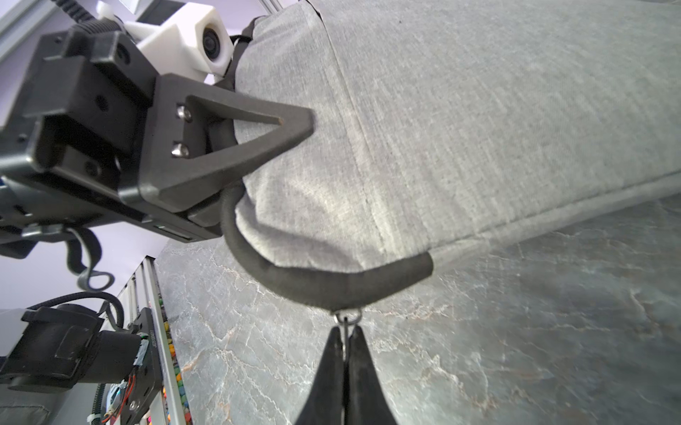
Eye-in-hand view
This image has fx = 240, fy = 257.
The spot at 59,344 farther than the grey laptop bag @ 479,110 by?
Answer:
18.9 cm
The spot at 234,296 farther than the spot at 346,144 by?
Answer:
22.1 cm
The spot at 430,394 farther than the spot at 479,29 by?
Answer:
2.7 cm
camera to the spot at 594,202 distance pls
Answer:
8.1 cm
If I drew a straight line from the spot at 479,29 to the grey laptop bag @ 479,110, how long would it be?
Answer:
5.8 cm
